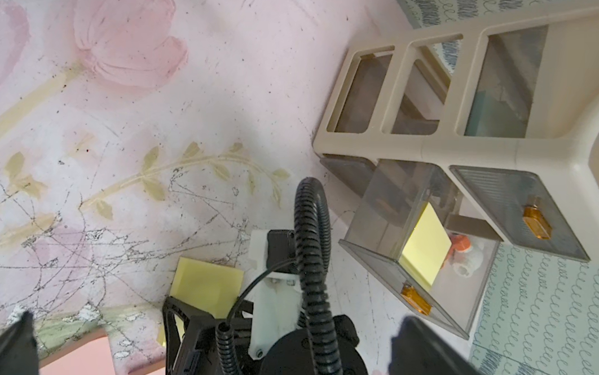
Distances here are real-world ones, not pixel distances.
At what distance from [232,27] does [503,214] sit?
0.32 meters

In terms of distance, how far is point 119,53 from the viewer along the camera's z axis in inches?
11.86

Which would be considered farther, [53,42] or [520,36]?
[520,36]

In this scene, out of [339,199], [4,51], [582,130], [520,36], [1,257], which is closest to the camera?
[4,51]

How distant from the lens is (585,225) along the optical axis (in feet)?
1.25

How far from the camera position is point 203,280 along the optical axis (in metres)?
0.39

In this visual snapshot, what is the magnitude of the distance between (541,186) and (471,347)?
627 millimetres

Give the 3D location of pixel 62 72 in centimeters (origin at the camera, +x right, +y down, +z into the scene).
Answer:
(-19.2, -8.6, 26.8)

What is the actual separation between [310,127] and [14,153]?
0.33m

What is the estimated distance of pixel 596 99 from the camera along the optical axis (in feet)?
1.06

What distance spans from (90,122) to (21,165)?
2.45 inches

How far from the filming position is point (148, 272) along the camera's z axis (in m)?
0.35

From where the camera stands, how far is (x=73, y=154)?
28.5 cm

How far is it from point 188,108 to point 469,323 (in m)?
0.38

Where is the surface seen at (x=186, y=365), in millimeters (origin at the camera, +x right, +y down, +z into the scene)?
(-88, 125, 298)

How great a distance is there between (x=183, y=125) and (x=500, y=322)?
85.2cm

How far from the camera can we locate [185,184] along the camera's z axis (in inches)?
14.47

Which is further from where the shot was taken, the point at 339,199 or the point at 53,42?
the point at 339,199

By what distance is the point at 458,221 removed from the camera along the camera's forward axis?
56.3 cm

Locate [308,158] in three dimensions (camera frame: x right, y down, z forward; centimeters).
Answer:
(0.8, -3.6, 49.4)

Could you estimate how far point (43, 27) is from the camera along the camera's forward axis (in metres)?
0.25

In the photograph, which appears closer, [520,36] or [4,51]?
[4,51]

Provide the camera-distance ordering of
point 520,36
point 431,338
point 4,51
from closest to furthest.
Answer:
point 431,338 < point 4,51 < point 520,36
